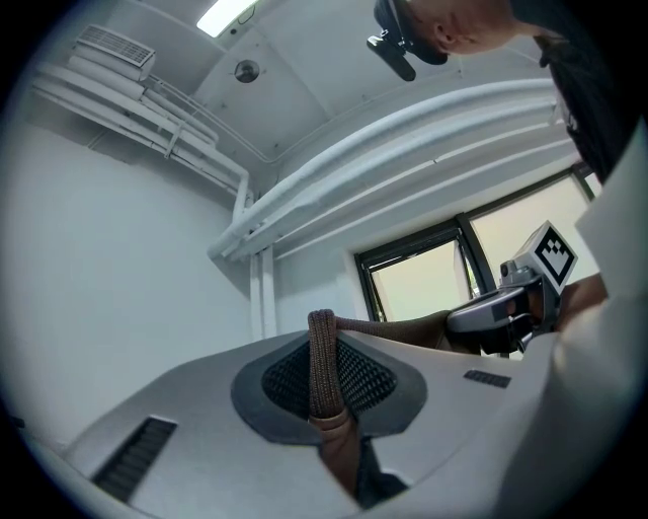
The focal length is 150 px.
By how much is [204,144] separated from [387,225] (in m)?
1.698

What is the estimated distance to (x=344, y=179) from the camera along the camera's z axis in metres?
0.842

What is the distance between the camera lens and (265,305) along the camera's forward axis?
1154mm

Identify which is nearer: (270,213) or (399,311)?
(270,213)

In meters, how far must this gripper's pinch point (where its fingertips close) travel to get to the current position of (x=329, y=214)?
1.116

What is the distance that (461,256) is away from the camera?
103.6 centimetres

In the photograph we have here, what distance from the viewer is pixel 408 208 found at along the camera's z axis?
953 mm

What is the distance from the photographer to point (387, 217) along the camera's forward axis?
1023 millimetres

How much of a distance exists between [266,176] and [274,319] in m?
1.866

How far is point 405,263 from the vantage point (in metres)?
1.267

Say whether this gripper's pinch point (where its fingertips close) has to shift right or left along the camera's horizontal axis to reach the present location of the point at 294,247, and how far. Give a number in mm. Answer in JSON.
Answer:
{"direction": "left", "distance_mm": 296}

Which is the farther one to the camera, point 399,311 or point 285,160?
point 285,160

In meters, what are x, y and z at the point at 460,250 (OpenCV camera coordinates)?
(1.129, -0.061, 1.024)

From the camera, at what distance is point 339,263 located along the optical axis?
1137mm

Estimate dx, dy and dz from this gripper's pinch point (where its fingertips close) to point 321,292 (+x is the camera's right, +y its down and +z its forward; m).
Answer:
(-0.029, 0.216, 1.071)

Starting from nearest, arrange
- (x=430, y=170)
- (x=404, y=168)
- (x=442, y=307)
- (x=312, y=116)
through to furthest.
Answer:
1. (x=404, y=168)
2. (x=430, y=170)
3. (x=442, y=307)
4. (x=312, y=116)

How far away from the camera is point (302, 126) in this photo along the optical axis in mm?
1488

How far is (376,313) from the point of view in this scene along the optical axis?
1.167 metres

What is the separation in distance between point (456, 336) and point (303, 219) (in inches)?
39.72

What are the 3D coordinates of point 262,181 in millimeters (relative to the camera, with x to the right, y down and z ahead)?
(-850, -1059, 1911)

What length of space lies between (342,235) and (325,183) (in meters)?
0.425

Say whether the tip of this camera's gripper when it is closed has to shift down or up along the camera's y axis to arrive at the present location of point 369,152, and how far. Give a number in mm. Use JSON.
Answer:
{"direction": "up", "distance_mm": 578}

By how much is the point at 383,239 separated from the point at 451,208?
1.810 ft

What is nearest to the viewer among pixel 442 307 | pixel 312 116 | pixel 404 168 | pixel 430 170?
pixel 404 168

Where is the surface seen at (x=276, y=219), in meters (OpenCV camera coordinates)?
(-0.347, -0.285, 1.079)

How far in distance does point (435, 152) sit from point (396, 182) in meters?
0.326
